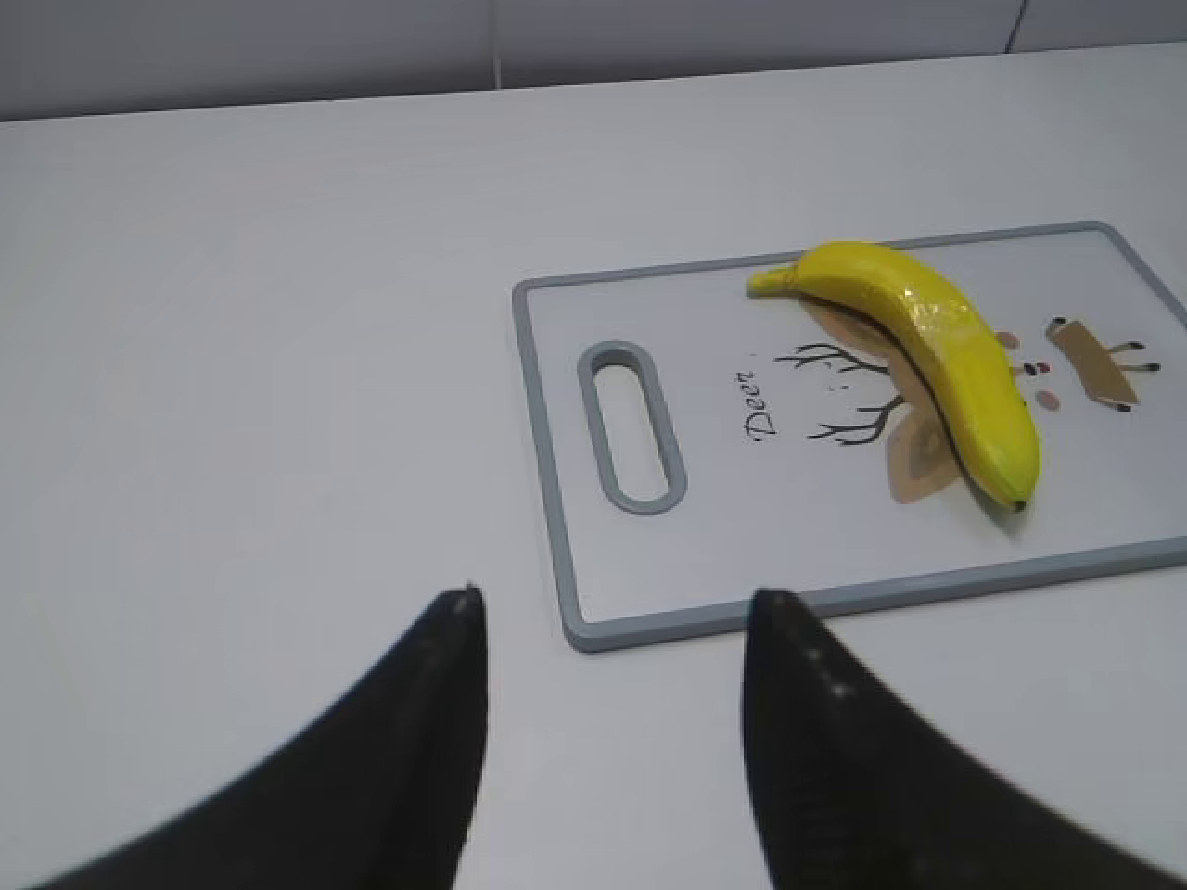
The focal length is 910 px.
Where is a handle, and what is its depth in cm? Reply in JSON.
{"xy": [607, 353], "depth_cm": 47.6}
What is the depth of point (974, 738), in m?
0.347
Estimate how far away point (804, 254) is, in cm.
49.8
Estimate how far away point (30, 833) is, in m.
0.326
